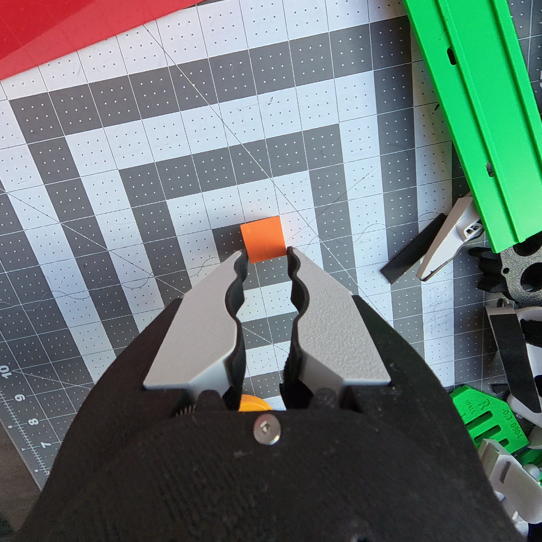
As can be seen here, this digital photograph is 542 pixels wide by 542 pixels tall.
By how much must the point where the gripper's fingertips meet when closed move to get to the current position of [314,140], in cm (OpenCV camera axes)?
(3.1, -7.6, 0.2)

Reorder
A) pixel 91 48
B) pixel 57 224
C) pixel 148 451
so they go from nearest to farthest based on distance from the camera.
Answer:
1. pixel 148 451
2. pixel 91 48
3. pixel 57 224

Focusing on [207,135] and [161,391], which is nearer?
[161,391]

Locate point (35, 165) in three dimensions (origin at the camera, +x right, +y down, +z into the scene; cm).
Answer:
(-15.6, -7.0, 15.1)

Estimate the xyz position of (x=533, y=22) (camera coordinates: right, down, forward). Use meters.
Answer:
(0.166, -0.157, 0.144)

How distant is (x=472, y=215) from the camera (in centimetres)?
15.3

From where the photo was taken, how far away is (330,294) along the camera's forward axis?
9.6 centimetres

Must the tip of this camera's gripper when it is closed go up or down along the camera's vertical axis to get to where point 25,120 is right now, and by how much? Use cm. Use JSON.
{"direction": "up", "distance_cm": 8.2}

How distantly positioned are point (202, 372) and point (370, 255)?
0.502 feet

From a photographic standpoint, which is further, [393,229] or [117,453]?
[393,229]

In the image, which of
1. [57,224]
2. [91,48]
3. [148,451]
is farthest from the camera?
[57,224]

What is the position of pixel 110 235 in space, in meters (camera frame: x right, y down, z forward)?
(-0.116, -0.026, 0.164)

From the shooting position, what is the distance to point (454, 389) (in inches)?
8.23

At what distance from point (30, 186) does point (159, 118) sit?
0.326 feet

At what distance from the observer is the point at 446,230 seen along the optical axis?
15.9cm

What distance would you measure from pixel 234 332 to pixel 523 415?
0.960 ft

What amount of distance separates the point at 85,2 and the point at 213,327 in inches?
7.76

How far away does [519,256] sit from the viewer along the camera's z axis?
162mm

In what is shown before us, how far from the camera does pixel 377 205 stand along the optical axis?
168 millimetres

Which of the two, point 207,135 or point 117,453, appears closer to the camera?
point 117,453

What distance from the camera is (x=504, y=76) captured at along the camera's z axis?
0.135m

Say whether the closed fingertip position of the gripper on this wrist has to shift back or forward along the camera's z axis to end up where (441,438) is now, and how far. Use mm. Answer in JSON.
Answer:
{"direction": "back", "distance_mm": 101}

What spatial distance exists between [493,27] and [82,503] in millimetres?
258

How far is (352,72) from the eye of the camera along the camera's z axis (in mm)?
147

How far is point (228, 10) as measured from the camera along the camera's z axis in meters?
0.136

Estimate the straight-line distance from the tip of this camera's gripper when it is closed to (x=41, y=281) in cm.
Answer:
17.1

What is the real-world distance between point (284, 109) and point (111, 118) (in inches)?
4.42
